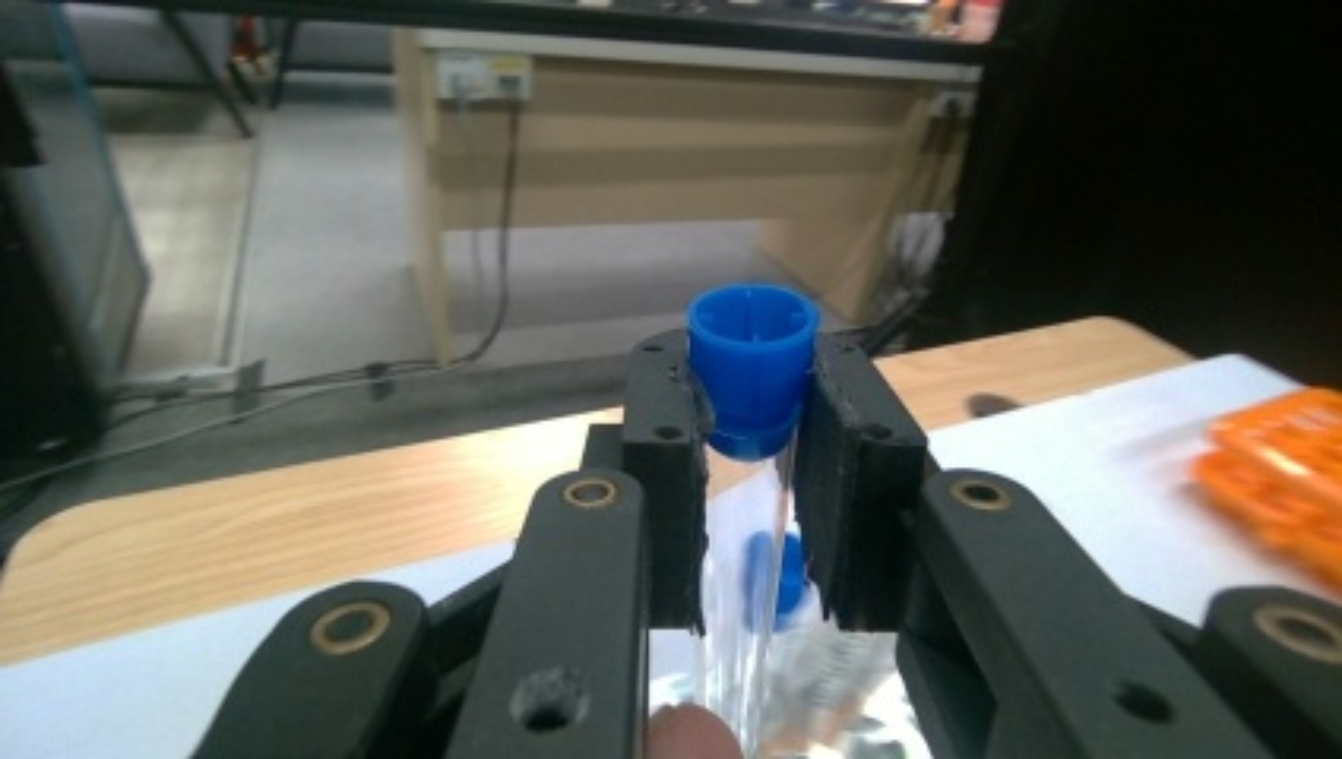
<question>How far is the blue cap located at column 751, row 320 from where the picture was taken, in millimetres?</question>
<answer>116 mm.</answer>
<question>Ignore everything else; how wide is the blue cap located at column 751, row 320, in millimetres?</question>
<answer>16 mm.</answer>
